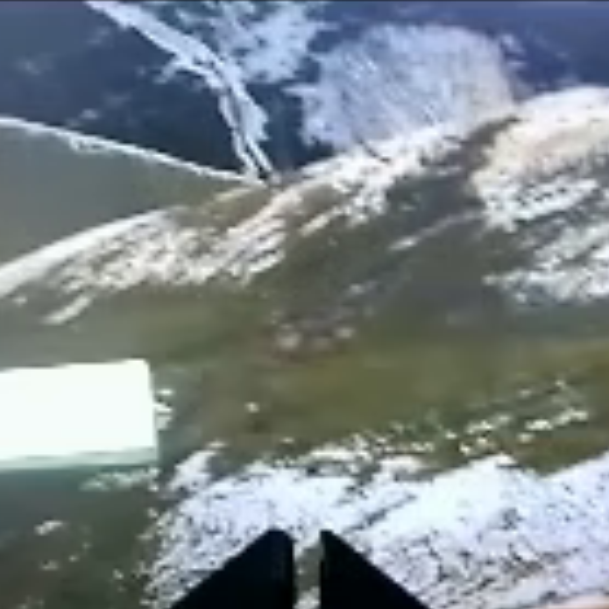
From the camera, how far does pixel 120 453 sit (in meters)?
0.357

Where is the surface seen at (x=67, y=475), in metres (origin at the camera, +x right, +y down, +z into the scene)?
(-0.086, 0.062, 0.358)

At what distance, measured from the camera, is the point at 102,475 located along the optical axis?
1.174 feet

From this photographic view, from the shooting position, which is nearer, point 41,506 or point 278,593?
point 278,593

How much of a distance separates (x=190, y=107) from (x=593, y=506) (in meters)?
0.199

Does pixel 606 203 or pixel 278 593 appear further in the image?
pixel 606 203

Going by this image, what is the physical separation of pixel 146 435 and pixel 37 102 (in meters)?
0.120

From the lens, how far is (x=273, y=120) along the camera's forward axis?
0.349 m

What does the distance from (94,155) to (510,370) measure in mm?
163

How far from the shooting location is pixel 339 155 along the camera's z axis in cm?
35.0

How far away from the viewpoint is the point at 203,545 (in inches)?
14.17

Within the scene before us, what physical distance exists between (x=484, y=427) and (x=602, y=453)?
0.043m

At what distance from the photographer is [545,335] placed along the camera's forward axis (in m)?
0.353

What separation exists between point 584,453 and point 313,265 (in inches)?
4.62

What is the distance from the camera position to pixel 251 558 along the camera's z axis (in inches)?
5.74

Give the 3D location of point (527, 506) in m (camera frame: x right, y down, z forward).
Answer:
(0.081, 0.072, 0.358)

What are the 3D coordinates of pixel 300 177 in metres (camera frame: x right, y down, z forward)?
(-0.002, -0.043, 0.350)

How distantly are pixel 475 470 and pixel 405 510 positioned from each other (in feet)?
0.095

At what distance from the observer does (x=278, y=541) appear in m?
0.158

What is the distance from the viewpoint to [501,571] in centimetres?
36.0
